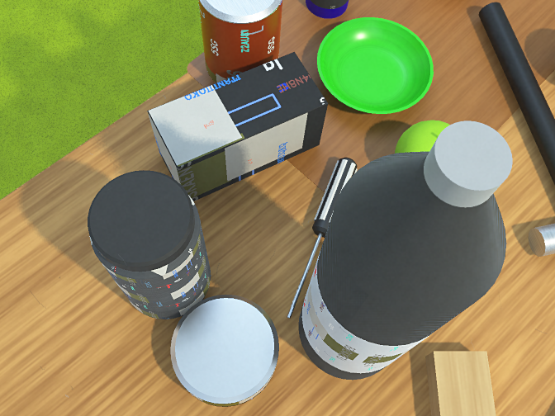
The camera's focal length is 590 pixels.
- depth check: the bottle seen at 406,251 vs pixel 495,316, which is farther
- pixel 495,316
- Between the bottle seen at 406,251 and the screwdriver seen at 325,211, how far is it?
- approximately 27.1cm
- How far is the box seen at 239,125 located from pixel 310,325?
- approximately 17.7cm
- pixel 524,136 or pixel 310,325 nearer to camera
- pixel 310,325
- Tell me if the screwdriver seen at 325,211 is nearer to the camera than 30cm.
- no
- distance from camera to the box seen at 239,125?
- approximately 49.8cm
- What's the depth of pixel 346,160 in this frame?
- approximately 55.1cm
